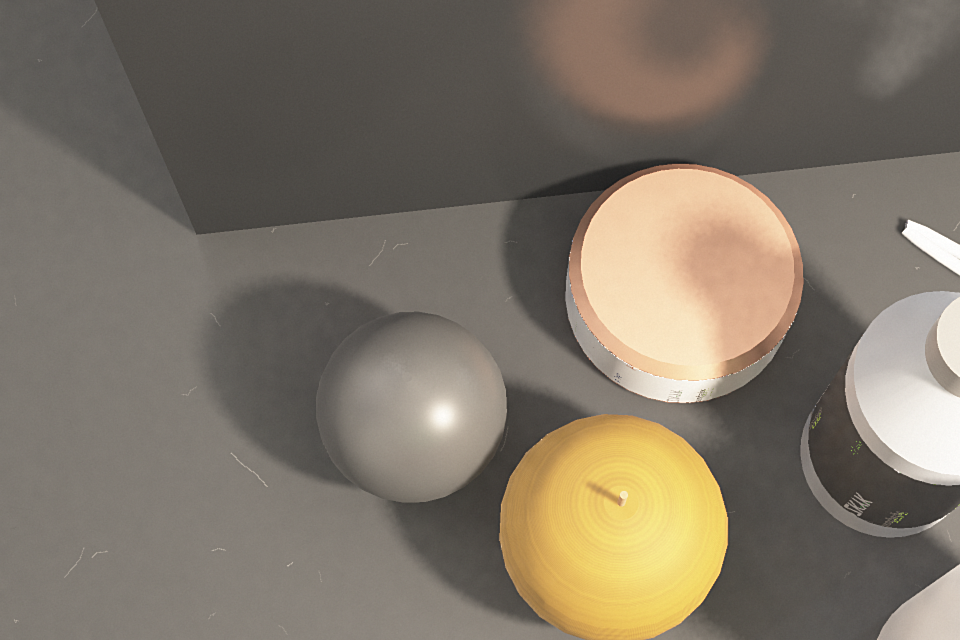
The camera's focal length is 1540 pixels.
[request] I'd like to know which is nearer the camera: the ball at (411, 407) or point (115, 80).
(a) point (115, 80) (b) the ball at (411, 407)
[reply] (b) the ball at (411, 407)
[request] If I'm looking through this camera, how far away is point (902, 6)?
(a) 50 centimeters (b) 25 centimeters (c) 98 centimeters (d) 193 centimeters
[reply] (a) 50 centimeters
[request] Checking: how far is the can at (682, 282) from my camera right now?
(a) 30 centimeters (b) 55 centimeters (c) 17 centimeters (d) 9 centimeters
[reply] (b) 55 centimeters
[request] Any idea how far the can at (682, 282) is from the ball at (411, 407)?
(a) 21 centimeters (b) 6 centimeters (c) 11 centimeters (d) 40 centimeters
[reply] (c) 11 centimeters
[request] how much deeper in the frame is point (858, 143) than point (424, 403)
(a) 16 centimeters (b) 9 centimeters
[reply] (b) 9 centimeters
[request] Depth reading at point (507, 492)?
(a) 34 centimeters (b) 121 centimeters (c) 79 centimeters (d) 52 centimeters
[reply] (d) 52 centimeters
